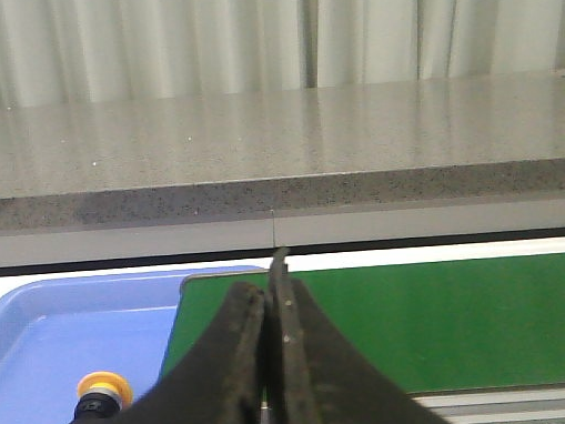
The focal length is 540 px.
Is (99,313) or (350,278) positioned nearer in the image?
(350,278)

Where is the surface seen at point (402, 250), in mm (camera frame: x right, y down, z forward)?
(138, 44, 634)

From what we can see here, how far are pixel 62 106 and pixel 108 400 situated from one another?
92.8 centimetres

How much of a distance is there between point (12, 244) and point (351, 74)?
2.645ft

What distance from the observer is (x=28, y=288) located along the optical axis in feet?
1.736

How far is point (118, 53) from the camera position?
1.146 metres

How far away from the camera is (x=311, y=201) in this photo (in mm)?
615

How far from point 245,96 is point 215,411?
3.638 feet

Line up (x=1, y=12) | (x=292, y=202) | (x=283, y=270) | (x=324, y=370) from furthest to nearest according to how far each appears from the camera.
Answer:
(x=1, y=12)
(x=292, y=202)
(x=283, y=270)
(x=324, y=370)

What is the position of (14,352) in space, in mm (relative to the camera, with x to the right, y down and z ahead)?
(-237, 124, 484)

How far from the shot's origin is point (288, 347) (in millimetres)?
84

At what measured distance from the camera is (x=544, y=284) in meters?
0.410

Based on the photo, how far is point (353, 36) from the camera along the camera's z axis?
115.9 cm

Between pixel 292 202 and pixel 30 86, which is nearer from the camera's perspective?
pixel 292 202

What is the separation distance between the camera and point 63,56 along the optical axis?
1139mm

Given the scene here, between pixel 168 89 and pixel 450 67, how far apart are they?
0.613 m

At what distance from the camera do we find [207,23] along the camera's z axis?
1.127 meters

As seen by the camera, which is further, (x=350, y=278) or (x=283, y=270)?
(x=350, y=278)

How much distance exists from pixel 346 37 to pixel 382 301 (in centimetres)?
87.5

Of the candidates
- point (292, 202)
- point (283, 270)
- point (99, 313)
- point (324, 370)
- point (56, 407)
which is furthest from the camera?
point (292, 202)

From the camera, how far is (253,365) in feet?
0.282

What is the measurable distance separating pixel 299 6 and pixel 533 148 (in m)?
0.647

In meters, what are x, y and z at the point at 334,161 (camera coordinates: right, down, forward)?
(0.062, -0.060, 0.647)
